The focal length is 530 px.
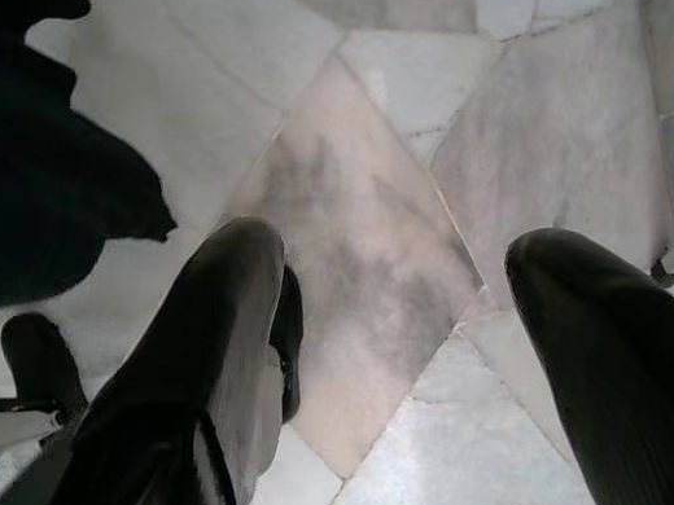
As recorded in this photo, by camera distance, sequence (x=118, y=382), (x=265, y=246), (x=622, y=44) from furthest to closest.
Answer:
(x=622, y=44) → (x=265, y=246) → (x=118, y=382)

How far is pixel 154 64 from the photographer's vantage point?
0.627m

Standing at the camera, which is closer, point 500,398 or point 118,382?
point 118,382

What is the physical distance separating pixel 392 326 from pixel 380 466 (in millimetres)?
168

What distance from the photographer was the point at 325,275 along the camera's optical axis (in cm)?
62.4

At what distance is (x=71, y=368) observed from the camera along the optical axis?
2.034 ft

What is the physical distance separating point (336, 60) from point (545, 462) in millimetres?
536

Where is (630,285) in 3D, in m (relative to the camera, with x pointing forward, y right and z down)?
(0.073, 0.040, 0.005)

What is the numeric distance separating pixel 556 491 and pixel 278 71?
23.48 inches

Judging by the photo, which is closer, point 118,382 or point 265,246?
point 118,382

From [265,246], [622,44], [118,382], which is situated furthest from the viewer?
[622,44]

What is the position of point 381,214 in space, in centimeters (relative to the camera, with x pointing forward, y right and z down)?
(62.1, 5.3, -4.5)

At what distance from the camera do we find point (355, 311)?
62.3 cm

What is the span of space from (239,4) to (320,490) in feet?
1.947

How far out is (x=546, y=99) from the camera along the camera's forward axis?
0.615 meters

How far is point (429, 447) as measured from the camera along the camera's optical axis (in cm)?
62.2

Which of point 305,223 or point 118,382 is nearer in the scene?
point 118,382

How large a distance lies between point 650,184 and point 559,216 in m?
0.108

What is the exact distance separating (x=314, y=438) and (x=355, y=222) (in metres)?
0.264

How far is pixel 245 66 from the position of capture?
0.623m

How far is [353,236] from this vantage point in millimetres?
622

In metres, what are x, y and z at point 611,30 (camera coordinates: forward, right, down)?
(0.610, 0.319, -0.259)

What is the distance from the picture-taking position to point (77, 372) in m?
0.624
